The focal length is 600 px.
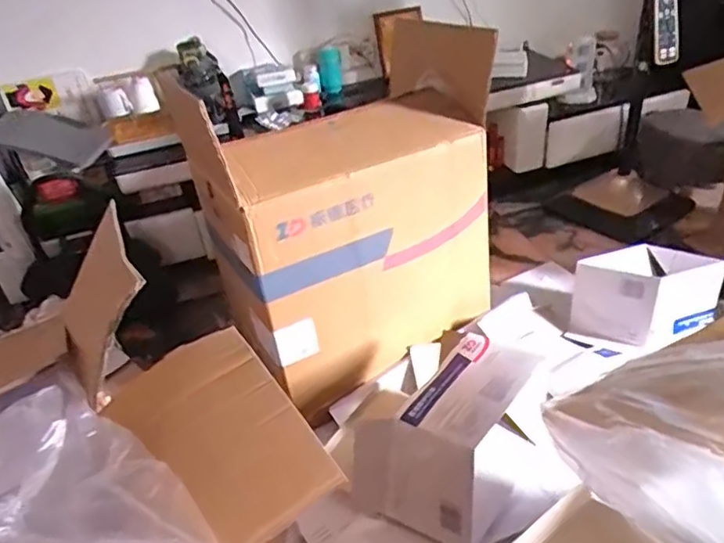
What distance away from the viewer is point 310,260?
1133mm

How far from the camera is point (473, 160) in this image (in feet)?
4.012

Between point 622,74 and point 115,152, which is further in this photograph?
point 622,74

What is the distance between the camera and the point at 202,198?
1537 mm

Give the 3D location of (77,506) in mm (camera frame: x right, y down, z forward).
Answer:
(-269, 222, 563)

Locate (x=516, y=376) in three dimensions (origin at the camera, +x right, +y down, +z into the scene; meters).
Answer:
(0.272, 0.185, 1.046)

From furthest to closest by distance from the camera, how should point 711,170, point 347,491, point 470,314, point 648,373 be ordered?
point 711,170
point 470,314
point 347,491
point 648,373

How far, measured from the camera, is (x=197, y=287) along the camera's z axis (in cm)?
170.5

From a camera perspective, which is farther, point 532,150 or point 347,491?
point 532,150

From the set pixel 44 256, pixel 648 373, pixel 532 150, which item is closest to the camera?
pixel 648 373

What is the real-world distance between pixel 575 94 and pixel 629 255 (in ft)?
2.631

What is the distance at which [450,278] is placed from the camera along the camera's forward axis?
4.350 feet

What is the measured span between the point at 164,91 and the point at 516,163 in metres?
1.191

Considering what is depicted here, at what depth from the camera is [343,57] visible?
2.002m

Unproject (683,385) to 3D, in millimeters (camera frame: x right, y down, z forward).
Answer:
(359, 127, 664)

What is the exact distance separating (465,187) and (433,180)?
0.084 m

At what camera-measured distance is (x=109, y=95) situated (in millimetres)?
1642

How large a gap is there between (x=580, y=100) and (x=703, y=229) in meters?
0.593

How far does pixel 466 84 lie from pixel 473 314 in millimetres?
513

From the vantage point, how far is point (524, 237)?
187.9 centimetres

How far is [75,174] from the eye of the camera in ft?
5.040

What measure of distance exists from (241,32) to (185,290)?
2.966 feet
